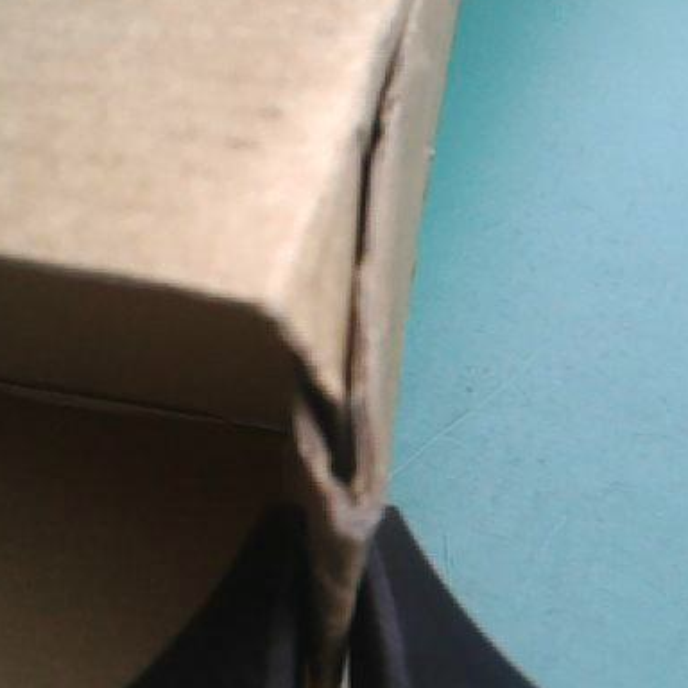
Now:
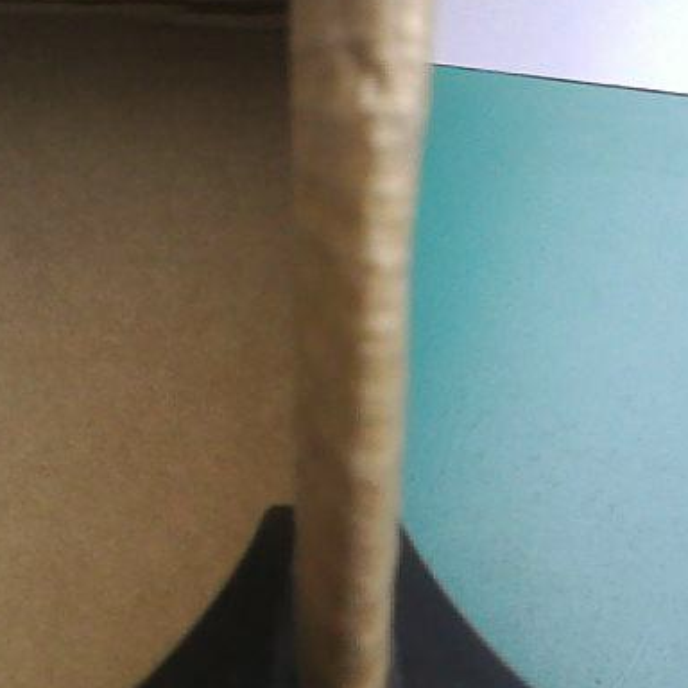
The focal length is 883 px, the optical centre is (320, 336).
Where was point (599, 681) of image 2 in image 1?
[469, 381]
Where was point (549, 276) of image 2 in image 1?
[484, 20]
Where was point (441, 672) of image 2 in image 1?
on the gripper
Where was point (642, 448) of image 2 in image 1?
[558, 179]
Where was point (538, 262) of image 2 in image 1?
[475, 6]
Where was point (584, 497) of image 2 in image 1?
[486, 211]
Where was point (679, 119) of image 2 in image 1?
out of view
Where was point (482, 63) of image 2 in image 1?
out of view
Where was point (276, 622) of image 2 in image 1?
on the gripper
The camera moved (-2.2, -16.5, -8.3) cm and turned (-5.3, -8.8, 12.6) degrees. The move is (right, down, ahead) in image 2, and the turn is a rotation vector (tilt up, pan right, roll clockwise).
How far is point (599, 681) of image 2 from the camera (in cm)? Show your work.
Same point in image 1: (469, 381)
Lens distortion: small
With the camera's turn undone = (469, 381) rotated by (5.3, 8.8, -12.6) degrees = (610, 250)
Parallax in y = 250 - 681 = -431 px
Pixels from centre = 250 - 336 = -86 px
Depth = (focal length × move down - pixels from centre × move ahead) / parallax = (883 × (-16.5) - (-86) × (-8.3)) / (-431) = (-14569.5 - 713.8) / (-431) = -15283.3 / (-431) = 35.5 cm
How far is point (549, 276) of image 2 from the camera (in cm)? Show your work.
Same point in image 1: (484, 20)
Lens distortion: small
With the camera's turn undone = (484, 20) rotated by (5.3, 8.8, -12.6) degrees = (549, -135)
Parallax in y = -135 - 276 = -411 px
Pixels from centre = -135 - 336 = -471 px
Depth = (focal length × move down - pixels from centre × move ahead) / parallax = (883 × (-16.5) - (-471) × (-8.3)) / (-411) = (-14569.5 - 3909.3) / (-411) = -18478.8 / (-411) = 45.0 cm
